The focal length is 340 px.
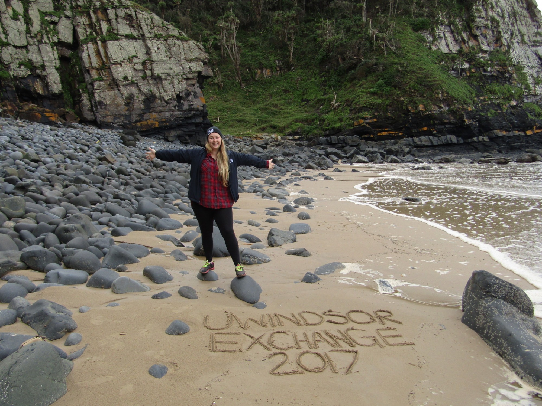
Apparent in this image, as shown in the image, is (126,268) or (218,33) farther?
(218,33)

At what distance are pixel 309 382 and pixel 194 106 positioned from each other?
711 inches

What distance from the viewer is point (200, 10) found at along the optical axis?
48531mm

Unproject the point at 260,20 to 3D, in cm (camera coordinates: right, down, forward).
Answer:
(-153, -2552, 4719)

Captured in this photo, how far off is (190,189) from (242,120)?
31716mm

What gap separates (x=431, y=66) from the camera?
31.0 metres

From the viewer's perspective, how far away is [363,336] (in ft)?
7.97

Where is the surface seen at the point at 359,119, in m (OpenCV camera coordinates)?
(7.17, -6.80, 27.45)

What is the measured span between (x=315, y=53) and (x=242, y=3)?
16.5 m

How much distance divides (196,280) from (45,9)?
57.0 feet

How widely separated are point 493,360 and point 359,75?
3389 cm

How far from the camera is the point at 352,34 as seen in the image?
36.1 m

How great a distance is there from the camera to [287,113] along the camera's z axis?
34312 millimetres

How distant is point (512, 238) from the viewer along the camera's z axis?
5.13 m

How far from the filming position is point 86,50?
49.7 feet

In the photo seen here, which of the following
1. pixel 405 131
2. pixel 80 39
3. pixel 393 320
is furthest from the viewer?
pixel 405 131

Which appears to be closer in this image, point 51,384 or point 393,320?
point 51,384

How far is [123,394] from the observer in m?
1.72

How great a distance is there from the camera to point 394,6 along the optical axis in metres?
40.2

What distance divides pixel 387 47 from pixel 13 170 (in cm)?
3426

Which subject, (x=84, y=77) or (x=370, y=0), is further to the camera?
(x=370, y=0)

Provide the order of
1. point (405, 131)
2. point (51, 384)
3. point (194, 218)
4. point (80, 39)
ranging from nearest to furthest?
1. point (51, 384)
2. point (194, 218)
3. point (80, 39)
4. point (405, 131)

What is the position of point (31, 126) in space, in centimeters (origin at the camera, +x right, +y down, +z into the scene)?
(-790, -253, 1113)
